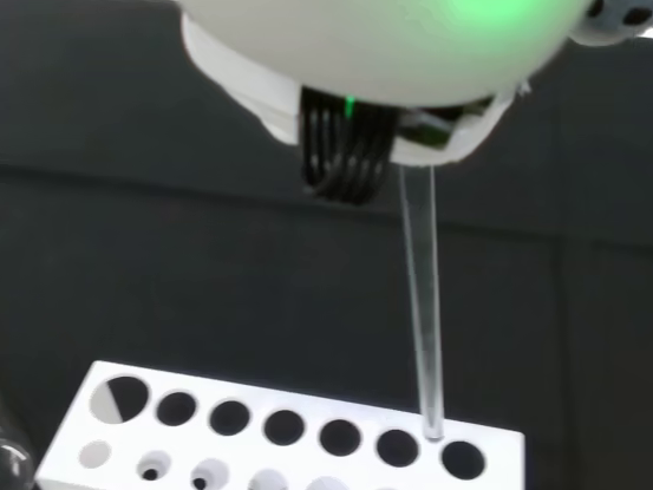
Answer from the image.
Tell me how far into the scene the surface at (650, 232) sits, measured from the camera. Use inches. Reply in plain English.
Around 23.3 in.
Would the surface at (165, 315) be farther from the viewpoint than the surface at (158, 17)?
no
Next, the distance between the surface at (158, 17) and the surface at (298, 169). Use inches. Reply in plain English.
They're about 13.2 in apart.
Is the surface at (356, 429) at less than 30 in from the camera?
yes
Report the point-to-point distance between the surface at (501, 234) and the surface at (356, 429). Use inches. Reply in plain English.
Just about 10.3 in.
